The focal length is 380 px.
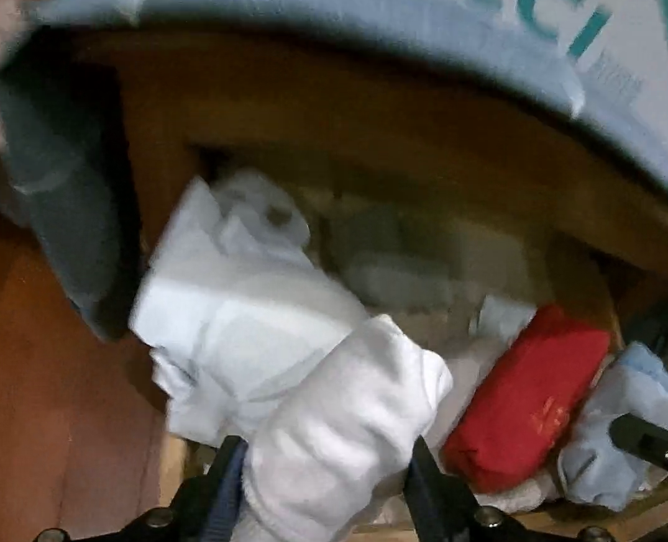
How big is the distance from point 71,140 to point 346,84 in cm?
12.2

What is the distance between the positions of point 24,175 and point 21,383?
1.574 feet

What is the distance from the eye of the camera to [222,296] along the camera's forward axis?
17.6 cm

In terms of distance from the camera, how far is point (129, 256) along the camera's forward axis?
0.255m

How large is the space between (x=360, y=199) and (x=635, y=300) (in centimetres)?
28.7

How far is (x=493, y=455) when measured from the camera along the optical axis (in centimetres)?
18.0

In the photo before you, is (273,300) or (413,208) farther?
(413,208)

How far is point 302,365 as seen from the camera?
0.186 meters

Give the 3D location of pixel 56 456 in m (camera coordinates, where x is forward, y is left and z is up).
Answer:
(0.371, 0.380, -0.233)

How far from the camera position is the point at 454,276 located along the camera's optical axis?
1.134 ft

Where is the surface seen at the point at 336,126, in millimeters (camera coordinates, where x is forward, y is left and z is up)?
(165, -1, 66)

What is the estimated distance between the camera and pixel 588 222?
20.1 cm

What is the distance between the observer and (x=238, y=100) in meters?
0.151

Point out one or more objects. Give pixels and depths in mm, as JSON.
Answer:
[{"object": "red folded garment", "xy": [527, 395], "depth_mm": 195}, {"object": "larger pale crumpled garment", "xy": [237, 323], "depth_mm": 175}, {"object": "open wooden drawer", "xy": [378, 538], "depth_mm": 152}, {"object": "white rolled garment", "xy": [347, 446], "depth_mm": 98}]

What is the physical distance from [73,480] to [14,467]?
106mm

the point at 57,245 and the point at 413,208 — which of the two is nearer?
the point at 57,245

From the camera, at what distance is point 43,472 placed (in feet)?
1.153

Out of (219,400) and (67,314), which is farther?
(67,314)
